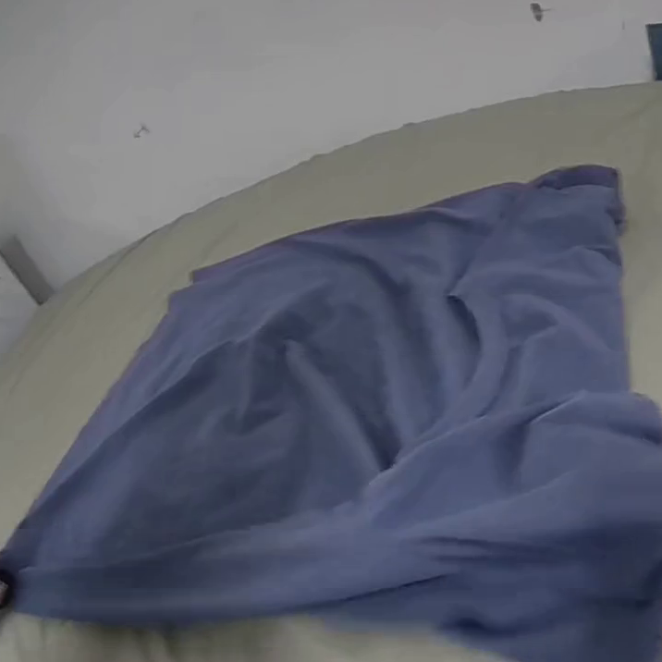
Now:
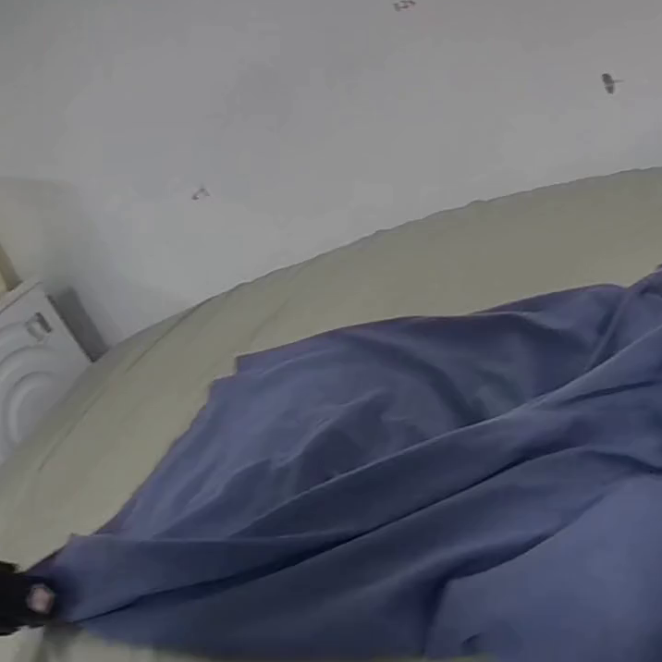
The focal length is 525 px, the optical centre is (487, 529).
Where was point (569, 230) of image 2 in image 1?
[491, 146]
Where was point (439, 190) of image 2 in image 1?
[373, 115]
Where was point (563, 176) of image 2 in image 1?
[492, 98]
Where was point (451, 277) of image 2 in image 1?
[384, 191]
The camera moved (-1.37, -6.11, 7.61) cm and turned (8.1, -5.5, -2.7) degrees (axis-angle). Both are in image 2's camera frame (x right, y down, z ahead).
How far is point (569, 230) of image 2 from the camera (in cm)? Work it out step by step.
Same point in image 1: (491, 146)
Lens distortion: too large to triangulate
Depth ≈ 60.5 cm
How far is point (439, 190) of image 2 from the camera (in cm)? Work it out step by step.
Same point in image 1: (373, 115)
Lens distortion: too large to triangulate
Depth ≈ 98.0 cm
